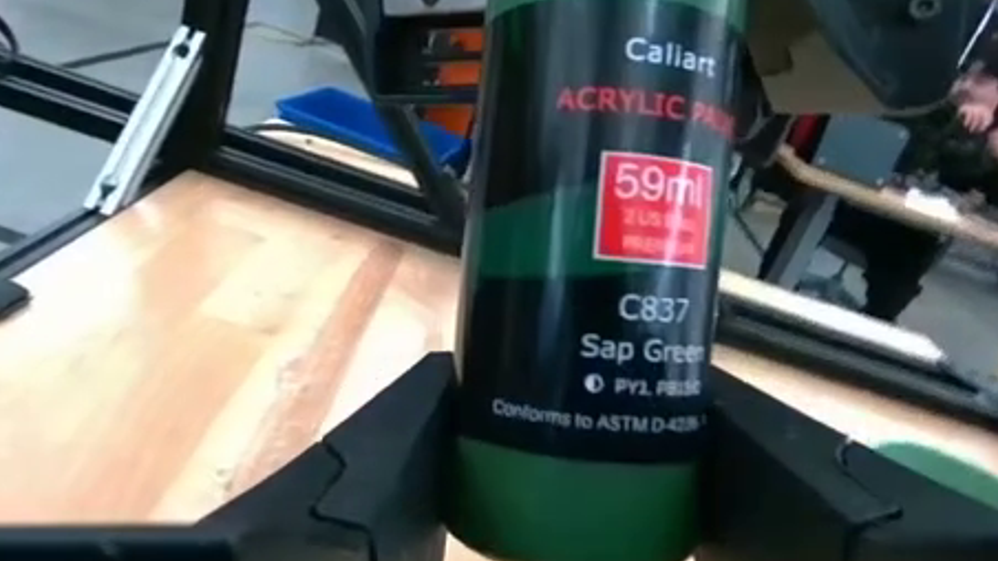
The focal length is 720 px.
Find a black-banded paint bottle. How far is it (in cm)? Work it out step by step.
Position in the image: (617, 7)
Opposite edges: (473, 202), (723, 225)
Size in pixels = sqrt((723 - 473)^2 + (225 - 202)^2) = 251 px
True size ≈ 3.0 cm
Distance = focal length * true size / size in pixels = 720 * 3.0 / 251 = 8.6 cm
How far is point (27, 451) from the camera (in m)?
0.285
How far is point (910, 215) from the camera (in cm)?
195.1
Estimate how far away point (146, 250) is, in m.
0.442
